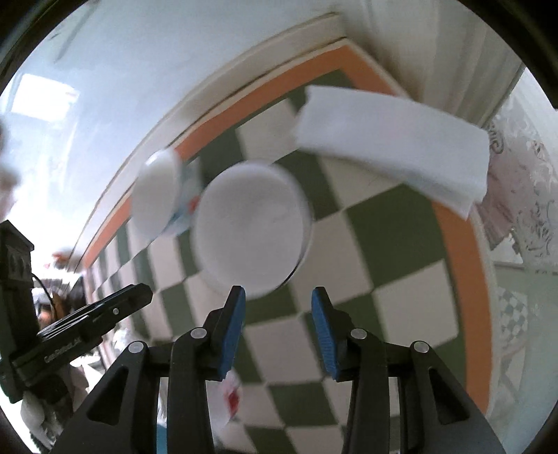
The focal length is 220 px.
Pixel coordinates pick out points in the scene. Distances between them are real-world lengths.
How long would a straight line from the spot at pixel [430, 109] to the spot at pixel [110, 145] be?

43.4 cm

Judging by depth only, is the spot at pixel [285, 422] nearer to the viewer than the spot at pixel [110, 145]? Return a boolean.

True

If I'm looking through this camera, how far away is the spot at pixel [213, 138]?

26.5 cm

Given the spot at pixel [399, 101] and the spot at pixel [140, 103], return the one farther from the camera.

The spot at pixel [140, 103]

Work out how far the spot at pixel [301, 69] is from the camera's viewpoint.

21.4 cm

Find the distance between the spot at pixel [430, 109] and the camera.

13.3 cm

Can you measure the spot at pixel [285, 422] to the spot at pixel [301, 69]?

45.5 cm

